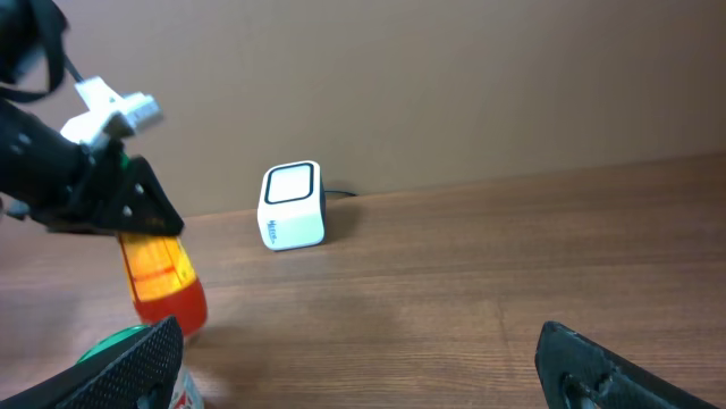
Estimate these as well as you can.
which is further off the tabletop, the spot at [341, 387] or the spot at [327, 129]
It's the spot at [327, 129].
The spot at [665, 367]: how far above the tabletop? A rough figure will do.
It's 0 millimeters up.
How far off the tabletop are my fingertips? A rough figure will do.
I'd estimate 188 millimeters.
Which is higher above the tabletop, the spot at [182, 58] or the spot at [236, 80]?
It's the spot at [182, 58].
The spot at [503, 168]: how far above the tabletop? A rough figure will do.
It's 16 millimeters up.
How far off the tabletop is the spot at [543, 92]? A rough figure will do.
Its height is 131 millimeters.
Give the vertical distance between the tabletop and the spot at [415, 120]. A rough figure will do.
Its height is 117 millimeters.
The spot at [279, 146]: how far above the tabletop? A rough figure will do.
Its height is 108 millimeters.
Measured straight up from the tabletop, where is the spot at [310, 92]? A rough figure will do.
Its height is 186 millimeters.
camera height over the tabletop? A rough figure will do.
The camera is at 258 millimeters.
